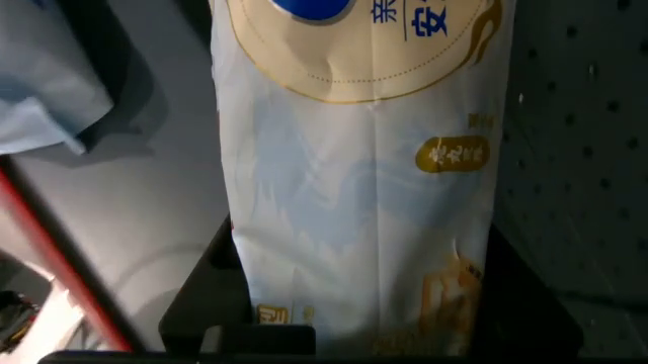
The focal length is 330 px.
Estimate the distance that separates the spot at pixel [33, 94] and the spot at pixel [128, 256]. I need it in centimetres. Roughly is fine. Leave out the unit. 10
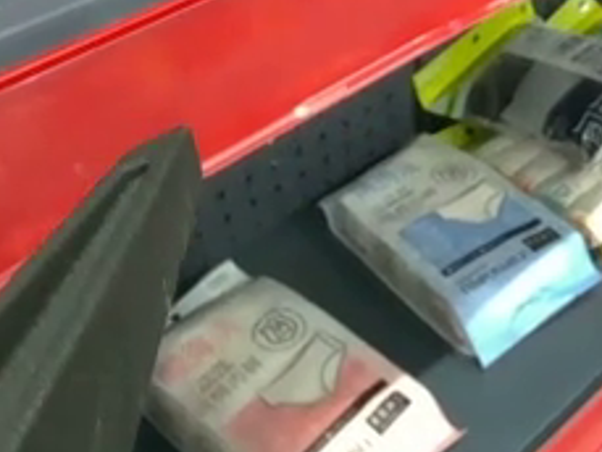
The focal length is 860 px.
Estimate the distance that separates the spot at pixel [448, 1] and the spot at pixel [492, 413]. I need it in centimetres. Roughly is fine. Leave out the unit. 39
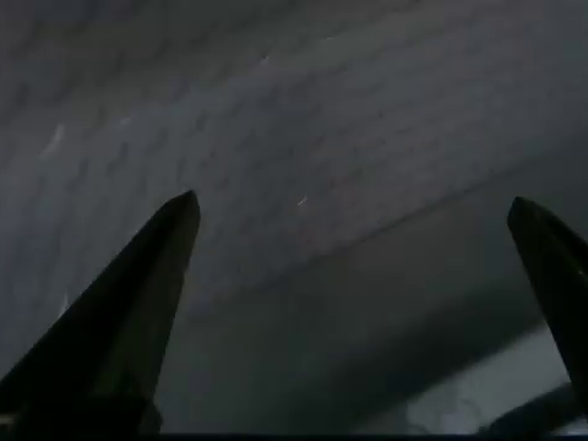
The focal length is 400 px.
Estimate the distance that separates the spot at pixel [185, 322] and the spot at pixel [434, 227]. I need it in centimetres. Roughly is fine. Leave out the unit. 26
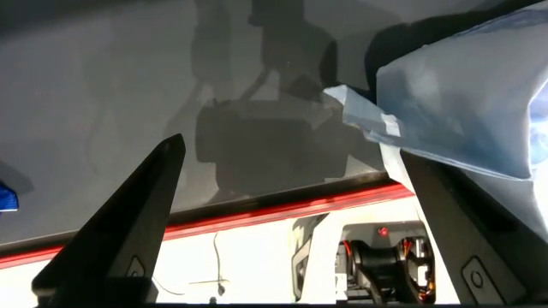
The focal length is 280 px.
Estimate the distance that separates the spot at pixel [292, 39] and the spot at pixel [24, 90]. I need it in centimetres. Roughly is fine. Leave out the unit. 18
